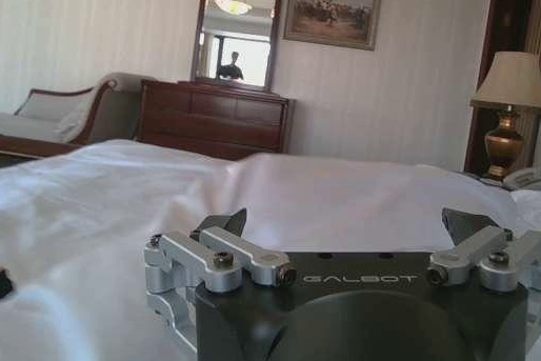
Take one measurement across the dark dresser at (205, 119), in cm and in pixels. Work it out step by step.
Actual size: about 114.7 cm
Opposite edges: (142, 110), (288, 132)
Size in pixels = sqrt((288 - 142)^2 + (132 - 110)^2) = 148 px
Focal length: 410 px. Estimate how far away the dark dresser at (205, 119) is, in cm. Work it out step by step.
Distance from the camera = focal length * actual size / size in pixels = 410 * 114.7 / 148 = 317.8 cm
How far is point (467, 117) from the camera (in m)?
3.590
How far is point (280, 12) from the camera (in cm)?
355.8
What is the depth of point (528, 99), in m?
2.158
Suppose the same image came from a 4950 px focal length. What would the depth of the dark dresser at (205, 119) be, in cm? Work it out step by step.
Distance from the camera = focal length * actual size / size in pixels = 4950 * 114.7 / 148 = 3836.2 cm
